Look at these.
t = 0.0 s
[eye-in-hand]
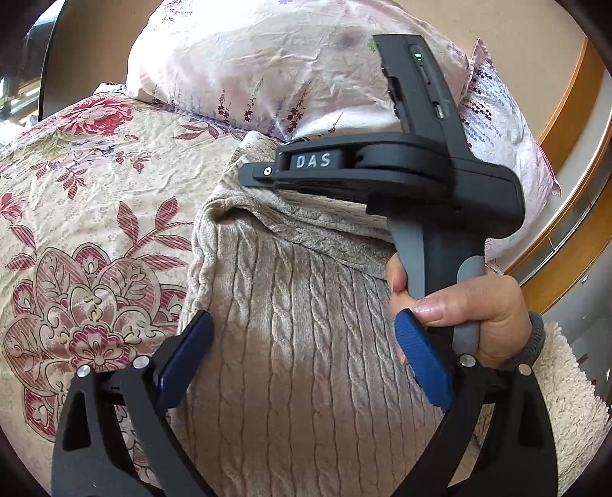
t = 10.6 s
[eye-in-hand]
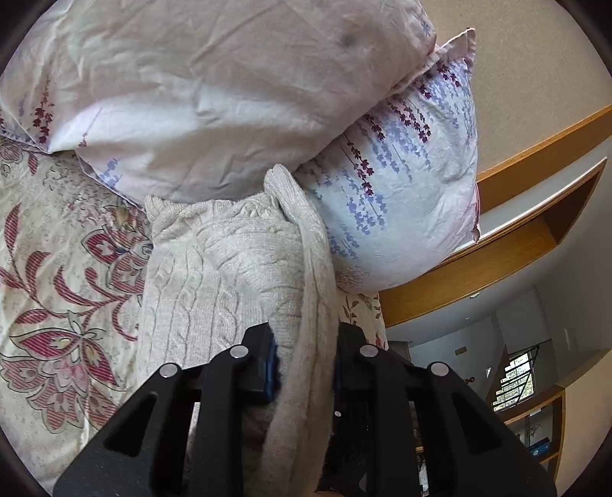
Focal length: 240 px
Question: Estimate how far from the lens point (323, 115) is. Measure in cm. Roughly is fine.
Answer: Point (323, 115) sits about 15 cm away.

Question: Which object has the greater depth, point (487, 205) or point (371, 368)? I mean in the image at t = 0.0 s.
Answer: The more distant is point (371, 368).

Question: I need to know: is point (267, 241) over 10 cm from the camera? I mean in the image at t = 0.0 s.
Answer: Yes

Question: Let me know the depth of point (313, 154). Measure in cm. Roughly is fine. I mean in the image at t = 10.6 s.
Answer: About 20 cm from the camera.

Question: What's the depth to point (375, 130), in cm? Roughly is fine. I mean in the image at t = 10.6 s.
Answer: Around 22 cm.

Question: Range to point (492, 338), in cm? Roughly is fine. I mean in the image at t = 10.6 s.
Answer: I'd estimate 326 cm.

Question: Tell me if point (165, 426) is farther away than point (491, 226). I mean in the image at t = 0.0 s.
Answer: No

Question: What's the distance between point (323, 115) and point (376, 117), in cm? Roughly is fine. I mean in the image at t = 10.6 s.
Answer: Straight line: 10 cm.

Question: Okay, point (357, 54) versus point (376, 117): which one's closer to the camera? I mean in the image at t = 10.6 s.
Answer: Looks like point (357, 54).

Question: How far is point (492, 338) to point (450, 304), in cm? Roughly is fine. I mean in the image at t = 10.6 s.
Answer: About 346 cm, straight-line.

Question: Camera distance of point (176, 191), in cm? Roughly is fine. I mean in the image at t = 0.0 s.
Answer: It's roughly 17 cm from the lens.

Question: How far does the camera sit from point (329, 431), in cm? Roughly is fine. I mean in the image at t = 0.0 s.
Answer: Its depth is about 10 cm.

